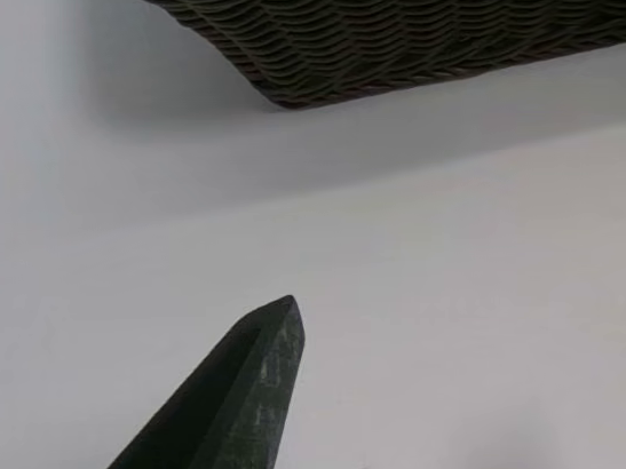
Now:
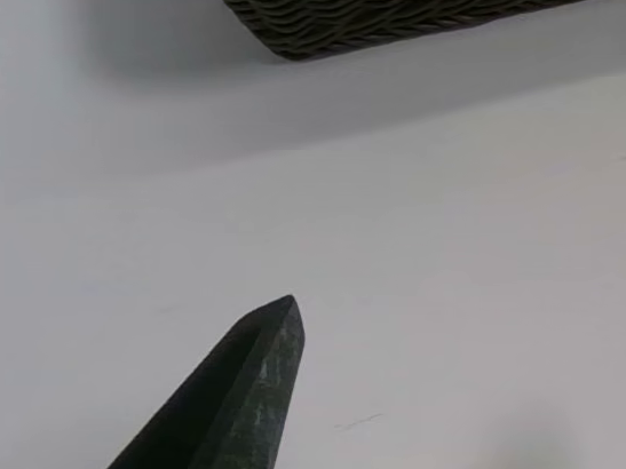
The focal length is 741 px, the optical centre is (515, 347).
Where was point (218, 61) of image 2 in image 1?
[216, 107]
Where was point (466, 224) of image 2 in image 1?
[456, 277]
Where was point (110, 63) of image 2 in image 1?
[110, 107]
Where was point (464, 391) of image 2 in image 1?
[450, 445]
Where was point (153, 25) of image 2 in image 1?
[154, 71]
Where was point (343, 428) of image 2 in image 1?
out of view
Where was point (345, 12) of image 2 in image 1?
[341, 65]
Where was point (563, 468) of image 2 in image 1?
out of view
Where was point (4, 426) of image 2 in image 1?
out of view
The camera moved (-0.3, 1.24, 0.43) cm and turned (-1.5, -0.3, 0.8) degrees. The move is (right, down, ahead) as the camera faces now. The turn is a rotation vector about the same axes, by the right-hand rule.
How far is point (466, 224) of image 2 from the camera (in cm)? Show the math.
Same point in image 1: (456, 277)
Lens distortion: small
Without the rotation = (456, 277) rotated by (1.5, 0.3, -0.8) degrees = (459, 258)
Shift in y = 258 - 224 = 34 px
Pixels from centre = 258 - 347 = -89 px
Depth = (focal length · move down - pixels from centre · move ahead) / shift = (741 · 1.24 - (-89) · 0.43) / 34 = (918.84 - (-38.27)) / 34 = 957.11 / 34 = 28.2 cm
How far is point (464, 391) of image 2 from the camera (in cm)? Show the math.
Same point in image 1: (450, 445)
Lens distortion: small
Without the rotation = (450, 445) rotated by (1.5, 0.3, -0.8) degrees = (455, 426)
Shift in y = 426 - 391 = 35 px
Pixels from centre = 426 - 347 = 79 px
Depth = (focal length · move down - pixels from centre · move ahead) / shift = (741 · 1.24 - 79 · 0.43) / 35 = (918.84 - 33.97) / 35 = 884.87 / 35 = 25.3 cm
